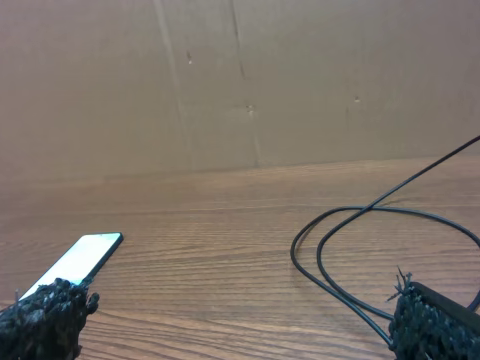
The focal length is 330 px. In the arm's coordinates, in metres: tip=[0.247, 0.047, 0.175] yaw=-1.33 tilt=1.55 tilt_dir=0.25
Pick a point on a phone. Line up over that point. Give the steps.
Phone: pixel (78, 265)
Spot straight below the gripper: below the image
Offset right in the image ≈ -0.264 m
Offset up in the image ≈ 0.276 m
Image right, in the arm's axes = (cos(yaw), sin(yaw)) = (cos(-1.33), sin(-1.33)) = (0.238, -0.971)
Image up, in the arm's axes = (-sin(yaw), cos(yaw)) = (0.971, 0.238)
Move = offset right * image right + offset up * image up = -0.264 * (0.238, -0.971) + 0.276 * (0.971, 0.238) = (0.205, 0.322) m
Target = tip + move = (0.247, 0.047) + (0.205, 0.322) = (0.452, 0.369) m
Length of the move = sqrt(0.205^2 + 0.322^2) = 0.382 m
Lined up before moving (within 0.02 m)? 0.382 >= 0.02, so no
